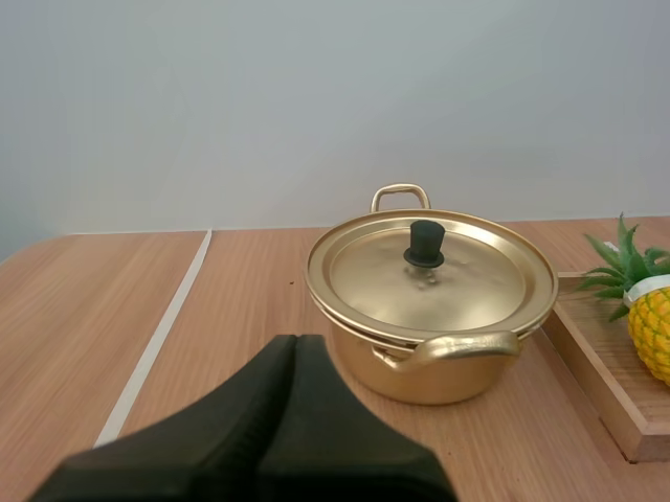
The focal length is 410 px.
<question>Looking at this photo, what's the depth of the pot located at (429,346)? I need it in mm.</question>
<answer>198</answer>
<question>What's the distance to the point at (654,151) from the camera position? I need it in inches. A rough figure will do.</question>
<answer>18</answer>
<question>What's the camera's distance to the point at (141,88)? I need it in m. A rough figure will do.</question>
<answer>0.41</answer>
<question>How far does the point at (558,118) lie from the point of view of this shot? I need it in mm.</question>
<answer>438</answer>
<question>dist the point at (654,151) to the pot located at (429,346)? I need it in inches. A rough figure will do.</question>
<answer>17</answer>
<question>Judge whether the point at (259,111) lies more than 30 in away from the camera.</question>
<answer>no</answer>
